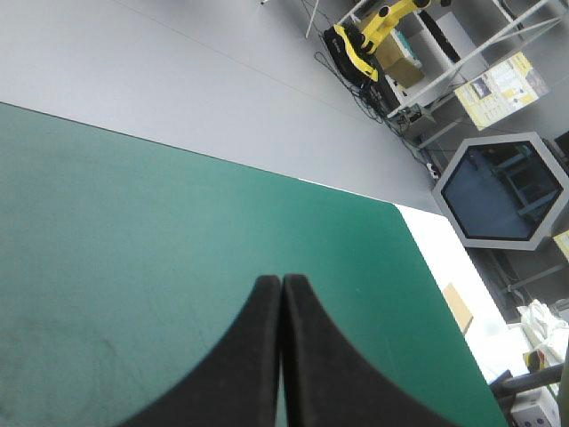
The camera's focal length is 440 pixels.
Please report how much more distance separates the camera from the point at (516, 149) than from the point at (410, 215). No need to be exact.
roughly 5 ft

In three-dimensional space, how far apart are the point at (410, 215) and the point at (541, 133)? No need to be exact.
roughly 7 ft

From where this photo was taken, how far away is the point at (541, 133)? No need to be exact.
roughly 10 ft

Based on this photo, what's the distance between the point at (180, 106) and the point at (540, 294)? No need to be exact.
roughly 9 ft

